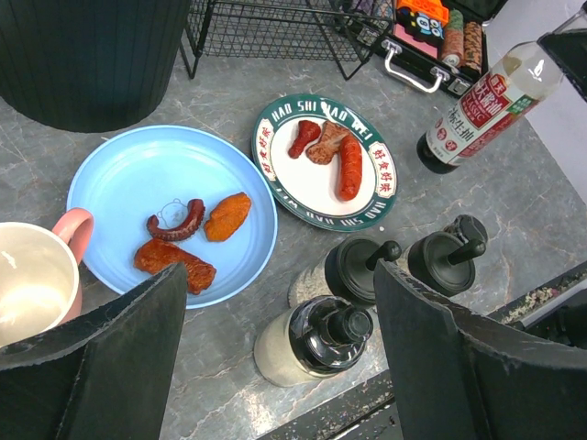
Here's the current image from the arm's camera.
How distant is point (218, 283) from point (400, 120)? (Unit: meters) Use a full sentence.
Between point (400, 120) and point (218, 283), the distance is 0.399 m.
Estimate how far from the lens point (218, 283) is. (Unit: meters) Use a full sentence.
The distance from the camera to point (218, 283) is 0.386 m.
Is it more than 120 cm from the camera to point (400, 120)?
Nope.
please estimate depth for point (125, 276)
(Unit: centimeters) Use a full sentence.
The distance from the camera to point (125, 276) is 35.7 cm.
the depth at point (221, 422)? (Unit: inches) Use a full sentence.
In this image, the depth of point (221, 422) is roughly 13.5 in.
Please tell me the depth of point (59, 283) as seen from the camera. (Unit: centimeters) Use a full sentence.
The estimated depth of point (59, 283) from the camera is 31.2 cm.
